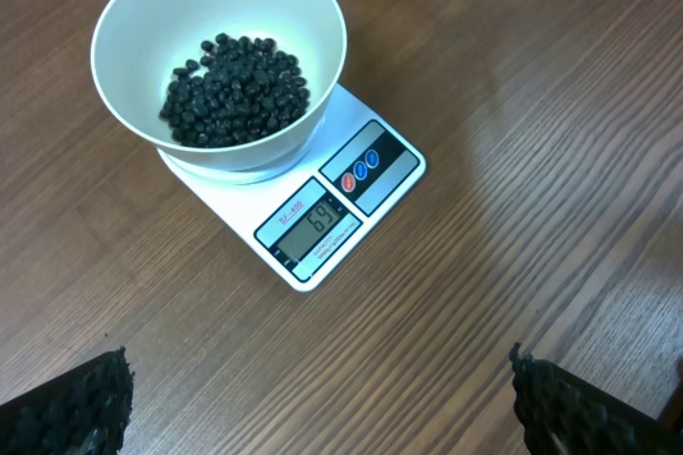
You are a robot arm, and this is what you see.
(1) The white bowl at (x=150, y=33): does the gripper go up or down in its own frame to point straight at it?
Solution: Up.
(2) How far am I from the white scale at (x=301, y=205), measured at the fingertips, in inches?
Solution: Around 9.3 inches.
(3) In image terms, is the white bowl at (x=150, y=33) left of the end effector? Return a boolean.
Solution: True
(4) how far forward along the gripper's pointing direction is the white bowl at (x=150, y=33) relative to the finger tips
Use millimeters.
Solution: Around 273 millimeters.
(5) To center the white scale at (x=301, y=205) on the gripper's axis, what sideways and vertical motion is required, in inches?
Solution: Left by 1.0 inches, then down by 2.1 inches.
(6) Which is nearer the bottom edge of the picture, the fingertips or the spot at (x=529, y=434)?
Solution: The spot at (x=529, y=434).
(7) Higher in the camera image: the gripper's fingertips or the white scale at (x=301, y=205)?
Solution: The white scale at (x=301, y=205).
